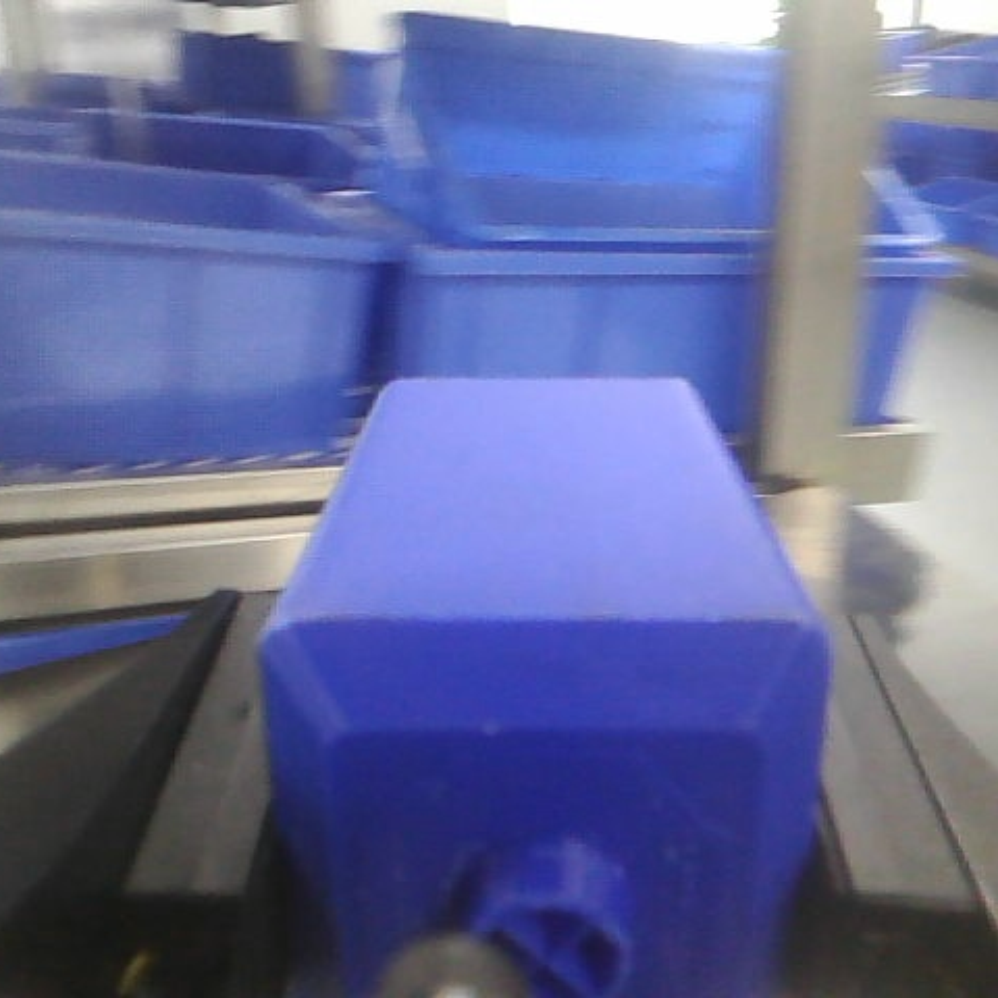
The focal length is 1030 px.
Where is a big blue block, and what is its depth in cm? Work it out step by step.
Pixel: (547, 622)
Endpoints: (265, 688), (828, 688)
Apparent span = 828 - 265 = 563 px
Real span ≈ 4.3 cm
Distance = focal length × real span / apparent span = 1030 × 4.3 / 563 = 7.9 cm
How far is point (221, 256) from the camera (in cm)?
66.9
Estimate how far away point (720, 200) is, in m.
1.065
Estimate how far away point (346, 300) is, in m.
0.712
